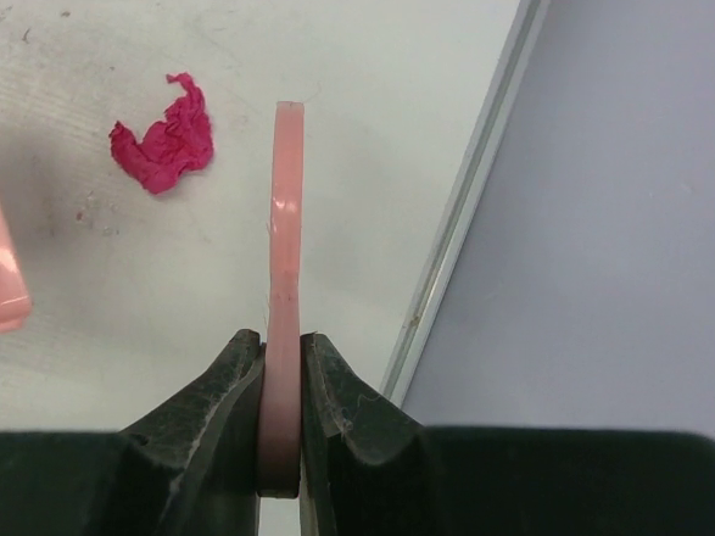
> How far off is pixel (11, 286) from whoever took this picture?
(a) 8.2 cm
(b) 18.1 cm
(b)
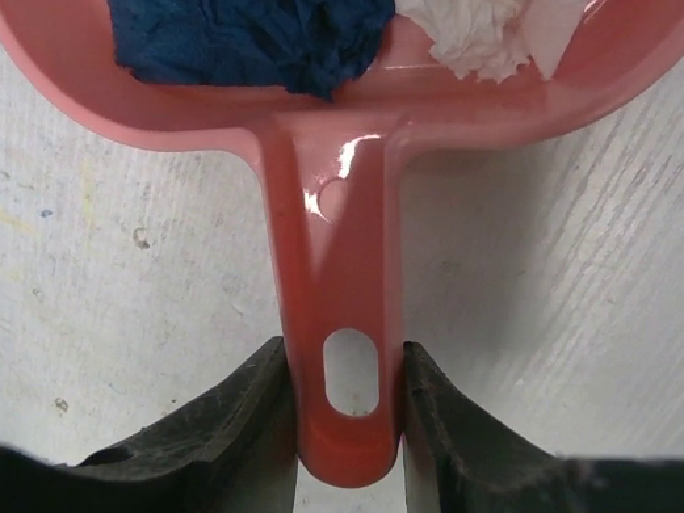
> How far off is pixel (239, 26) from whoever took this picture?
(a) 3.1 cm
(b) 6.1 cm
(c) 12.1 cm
(c)
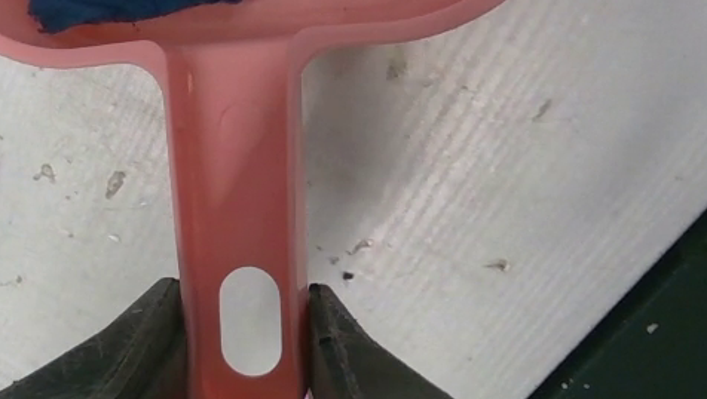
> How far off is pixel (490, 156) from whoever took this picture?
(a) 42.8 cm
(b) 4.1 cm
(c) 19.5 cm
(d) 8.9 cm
(c)
